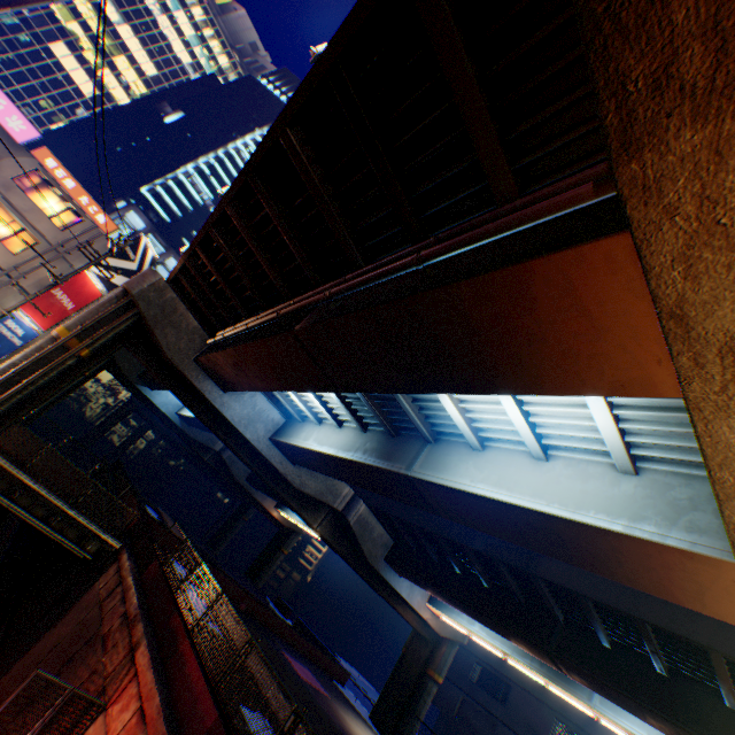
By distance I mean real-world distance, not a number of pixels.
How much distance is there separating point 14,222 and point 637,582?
34.4 metres

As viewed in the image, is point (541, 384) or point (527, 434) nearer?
point (541, 384)

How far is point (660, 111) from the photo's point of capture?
7.02ft

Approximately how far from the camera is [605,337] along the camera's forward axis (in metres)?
4.16

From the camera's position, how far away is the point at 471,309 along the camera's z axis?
16.6ft

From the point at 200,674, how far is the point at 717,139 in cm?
1270

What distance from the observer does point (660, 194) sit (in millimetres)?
2350

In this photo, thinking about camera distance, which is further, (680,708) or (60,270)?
(60,270)

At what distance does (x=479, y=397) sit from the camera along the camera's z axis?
29.5 ft

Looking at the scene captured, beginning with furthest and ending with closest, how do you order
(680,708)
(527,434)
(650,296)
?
(680,708)
(527,434)
(650,296)

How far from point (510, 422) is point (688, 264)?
6.82 metres

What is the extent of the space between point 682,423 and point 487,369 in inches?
140

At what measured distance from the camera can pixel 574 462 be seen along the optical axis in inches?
317

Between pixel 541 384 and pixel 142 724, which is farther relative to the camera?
pixel 142 724

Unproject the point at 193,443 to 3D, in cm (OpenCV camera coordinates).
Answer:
(-1997, 877, 4219)

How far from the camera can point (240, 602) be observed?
2514 cm

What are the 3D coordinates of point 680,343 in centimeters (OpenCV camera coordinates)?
(247, -19, 290)

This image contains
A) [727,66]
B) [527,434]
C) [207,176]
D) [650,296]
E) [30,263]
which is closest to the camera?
[727,66]

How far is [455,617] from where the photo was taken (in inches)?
922

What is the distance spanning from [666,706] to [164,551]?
24287mm

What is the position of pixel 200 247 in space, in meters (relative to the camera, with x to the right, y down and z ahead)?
(-5.66, -4.06, 12.44)

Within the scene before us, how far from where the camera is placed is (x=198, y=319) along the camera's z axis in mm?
17391

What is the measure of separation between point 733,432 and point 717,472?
2.00 ft
